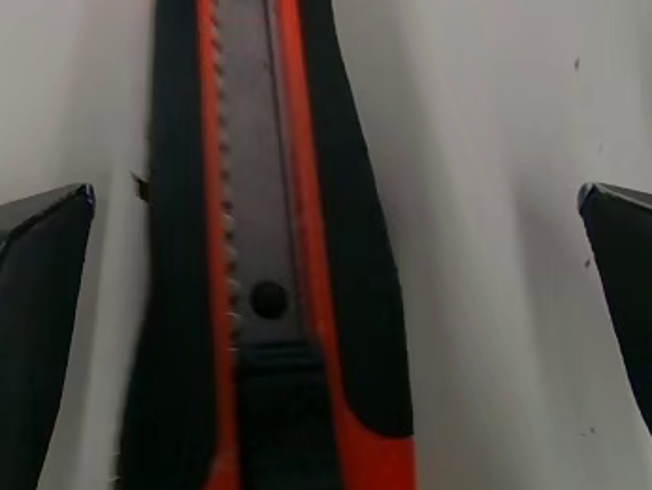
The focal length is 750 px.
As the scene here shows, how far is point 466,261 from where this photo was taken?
0.386ft

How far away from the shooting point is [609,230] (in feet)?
0.327

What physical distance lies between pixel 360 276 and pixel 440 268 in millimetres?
24

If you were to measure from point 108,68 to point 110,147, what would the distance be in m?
0.015

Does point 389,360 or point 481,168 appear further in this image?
point 481,168

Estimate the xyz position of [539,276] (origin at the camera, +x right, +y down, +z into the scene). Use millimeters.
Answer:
(33, 5, 119)

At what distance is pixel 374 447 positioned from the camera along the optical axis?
89 millimetres

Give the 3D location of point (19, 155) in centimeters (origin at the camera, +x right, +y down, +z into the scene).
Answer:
(-4.8, -1.4, 11.4)

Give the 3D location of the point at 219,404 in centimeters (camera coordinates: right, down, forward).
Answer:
(-1.2, 1.8, 8.6)

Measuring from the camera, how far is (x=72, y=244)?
0.097 meters

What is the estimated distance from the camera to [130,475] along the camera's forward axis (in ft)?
0.273

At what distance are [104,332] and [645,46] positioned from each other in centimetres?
10.9

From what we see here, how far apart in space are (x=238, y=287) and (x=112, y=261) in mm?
27

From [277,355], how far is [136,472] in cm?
2.1

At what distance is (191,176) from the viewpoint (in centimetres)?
9.7

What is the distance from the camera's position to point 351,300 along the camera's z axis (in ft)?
0.312

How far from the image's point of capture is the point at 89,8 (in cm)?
12.4

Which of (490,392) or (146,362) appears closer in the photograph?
(146,362)

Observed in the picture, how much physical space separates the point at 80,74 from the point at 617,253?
0.086 meters

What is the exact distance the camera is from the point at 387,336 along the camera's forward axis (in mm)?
94

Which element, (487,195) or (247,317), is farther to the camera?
(487,195)
